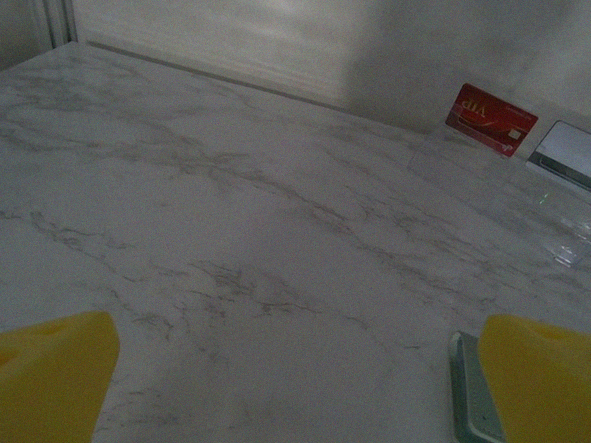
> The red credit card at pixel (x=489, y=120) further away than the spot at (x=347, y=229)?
Yes
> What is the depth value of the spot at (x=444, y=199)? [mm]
400
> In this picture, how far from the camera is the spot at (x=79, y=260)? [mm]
240
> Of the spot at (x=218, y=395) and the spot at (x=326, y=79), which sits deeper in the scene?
spot at (x=326, y=79)
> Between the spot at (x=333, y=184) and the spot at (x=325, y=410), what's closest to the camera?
spot at (x=325, y=410)
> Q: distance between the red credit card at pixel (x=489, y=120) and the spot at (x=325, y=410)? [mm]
361
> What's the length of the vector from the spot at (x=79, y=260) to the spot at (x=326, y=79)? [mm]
401
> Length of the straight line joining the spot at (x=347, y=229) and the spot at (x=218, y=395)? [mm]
180
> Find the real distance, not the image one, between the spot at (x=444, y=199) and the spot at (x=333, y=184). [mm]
129
